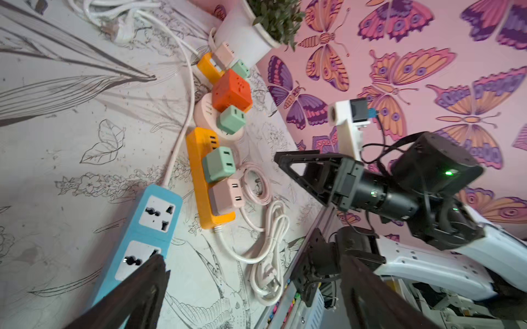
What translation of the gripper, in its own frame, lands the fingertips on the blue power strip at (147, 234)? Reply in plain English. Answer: Using the gripper's own axes, the move from the fingertips to the blue power strip at (147, 234) is 11.8 cm to the left, 7.1 cm down and 8.4 cm forward.
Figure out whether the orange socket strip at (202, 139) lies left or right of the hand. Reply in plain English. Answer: In the photo, the orange socket strip at (202, 139) is found to the left of the gripper.
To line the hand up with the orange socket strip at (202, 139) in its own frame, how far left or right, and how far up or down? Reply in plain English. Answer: In the tool frame, pointing the fingers straight at the orange socket strip at (202, 139) calls for a shift of 9.0 cm to the left and 2.5 cm down.
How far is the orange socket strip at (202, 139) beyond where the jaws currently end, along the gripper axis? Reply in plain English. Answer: Measured along the approach axis, the fingertips are short of the orange socket strip at (202, 139) by 23.4 cm.
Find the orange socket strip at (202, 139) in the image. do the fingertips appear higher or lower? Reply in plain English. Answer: In the image, the fingertips appear lower than the orange socket strip at (202, 139).
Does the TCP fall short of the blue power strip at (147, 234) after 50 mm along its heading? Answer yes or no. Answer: Yes
